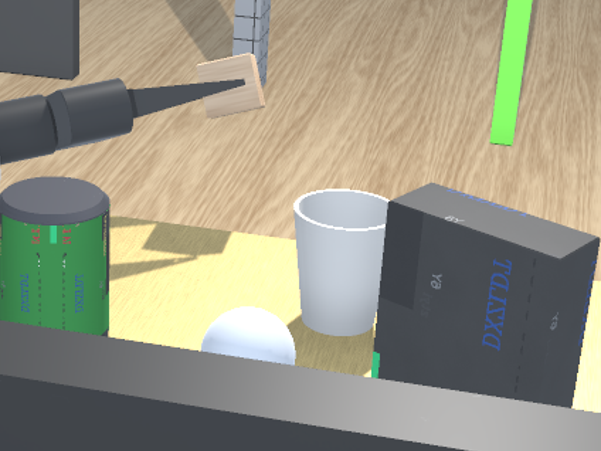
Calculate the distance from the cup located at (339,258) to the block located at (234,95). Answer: 0.205 m.
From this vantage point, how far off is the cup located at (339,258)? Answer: 0.915 m.
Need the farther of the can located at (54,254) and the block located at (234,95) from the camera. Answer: The block.
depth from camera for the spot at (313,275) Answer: 0.929 m.
